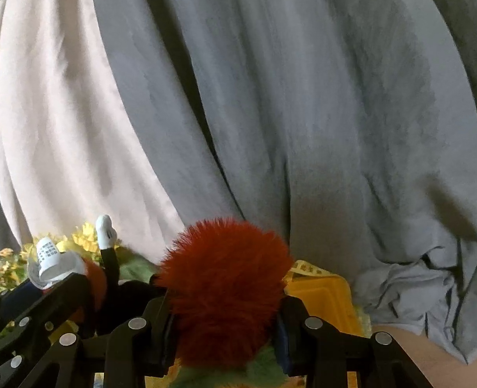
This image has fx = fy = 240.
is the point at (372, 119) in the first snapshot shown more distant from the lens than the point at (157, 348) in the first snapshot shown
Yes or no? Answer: yes
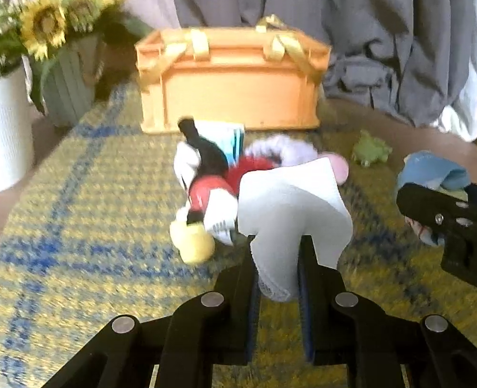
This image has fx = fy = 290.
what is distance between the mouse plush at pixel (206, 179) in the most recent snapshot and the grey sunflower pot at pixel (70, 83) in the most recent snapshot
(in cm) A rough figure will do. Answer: approx. 38 cm
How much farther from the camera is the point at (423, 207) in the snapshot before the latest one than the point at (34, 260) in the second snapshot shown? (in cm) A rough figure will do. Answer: 4 cm
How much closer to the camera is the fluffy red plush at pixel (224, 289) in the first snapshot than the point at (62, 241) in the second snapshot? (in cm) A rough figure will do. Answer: 18 cm
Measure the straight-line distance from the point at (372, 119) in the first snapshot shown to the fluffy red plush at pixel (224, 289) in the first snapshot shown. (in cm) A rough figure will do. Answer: approx. 33 cm
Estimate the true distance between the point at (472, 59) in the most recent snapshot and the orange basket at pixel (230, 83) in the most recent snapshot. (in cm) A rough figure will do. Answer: approx. 51 cm
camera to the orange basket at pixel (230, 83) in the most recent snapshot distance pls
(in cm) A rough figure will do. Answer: approx. 41 cm
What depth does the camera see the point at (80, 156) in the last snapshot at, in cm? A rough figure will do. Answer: approx. 39 cm
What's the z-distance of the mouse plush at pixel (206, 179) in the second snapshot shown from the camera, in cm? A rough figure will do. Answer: approx. 24 cm
